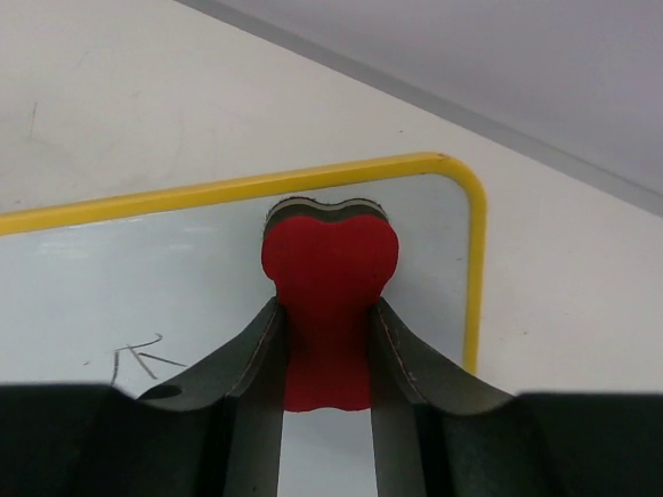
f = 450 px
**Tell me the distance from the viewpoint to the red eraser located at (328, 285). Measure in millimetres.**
130mm.

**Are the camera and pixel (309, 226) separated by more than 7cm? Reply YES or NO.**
YES.

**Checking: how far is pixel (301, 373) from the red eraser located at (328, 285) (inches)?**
1.2in.

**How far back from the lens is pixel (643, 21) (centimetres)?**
25.4cm.

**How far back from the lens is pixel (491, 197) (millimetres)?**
353mm.

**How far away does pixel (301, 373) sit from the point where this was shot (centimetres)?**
14.0cm.

